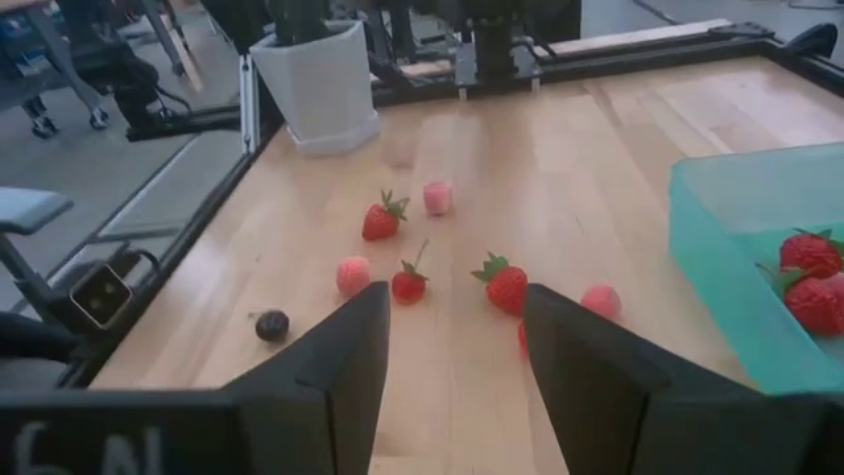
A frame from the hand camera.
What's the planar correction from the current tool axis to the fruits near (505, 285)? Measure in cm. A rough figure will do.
right: 5; down: 8

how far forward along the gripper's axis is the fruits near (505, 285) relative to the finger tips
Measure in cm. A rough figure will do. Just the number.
18

